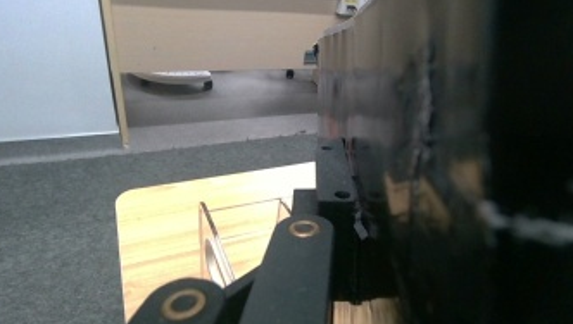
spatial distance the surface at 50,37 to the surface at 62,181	0.5 meters.
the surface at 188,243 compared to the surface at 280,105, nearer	The surface at 188,243.
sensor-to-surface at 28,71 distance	1.4 meters.
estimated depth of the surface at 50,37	1.3 meters.
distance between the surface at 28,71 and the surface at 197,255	1.3 meters.
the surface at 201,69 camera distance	1.6 meters.
